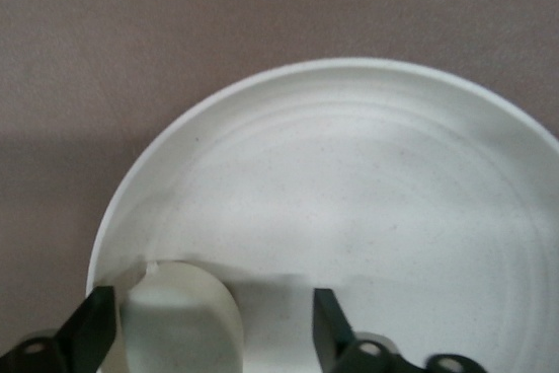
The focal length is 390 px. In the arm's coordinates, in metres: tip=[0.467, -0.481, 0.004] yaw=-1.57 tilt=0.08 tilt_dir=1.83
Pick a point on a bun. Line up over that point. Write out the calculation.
Bun: pixel (179, 336)
Where the gripper would land: (213, 316)
Offset right in the image ≈ -0.009 m
Offset up in the image ≈ 0.005 m, ignoring height (the point only appears below the landing spot because of the viewpoint)
Image right, in the arm's axes = (cos(yaw), sin(yaw)) = (cos(-1.57), sin(-1.57)) = (0.001, -1.000)
Image up, in the arm's axes = (-sin(yaw), cos(yaw)) = (1.000, 0.001)
Move = offset right * image right + offset up * image up = -0.009 * (0.001, -1.000) + 0.005 * (1.000, 0.001) = (0.005, 0.009) m
Goal = tip + move = (0.467, -0.481) + (0.005, 0.009) = (0.472, -0.472) m
Distance to move = sqrt(0.005^2 + 0.009^2) = 0.010 m
Lined up before moving (within 0.02 m)? 0.010 < 0.02, so yes
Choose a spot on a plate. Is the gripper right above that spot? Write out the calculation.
Plate: pixel (367, 182)
Where the gripper would land: (213, 316)
Offset right in the image ≈ 0.063 m
Offset up in the image ≈ 0.055 m
Image right, in the arm's axes = (cos(yaw), sin(yaw)) = (cos(-1.57), sin(-1.57)) = (0.001, -1.000)
Image up, in the arm's axes = (-sin(yaw), cos(yaw)) = (1.000, 0.001)
Move = offset right * image right + offset up * image up = 0.063 * (0.001, -1.000) + 0.055 * (1.000, 0.001) = (0.055, -0.063) m
Goal = tip + move = (0.467, -0.481) + (0.055, -0.063) = (0.522, -0.544) m
Distance to move = sqrt(0.055^2 + (-0.063)^2) = 0.084 m
Lined up (within 0.02 m)? 0.084 >= 0.02, so no
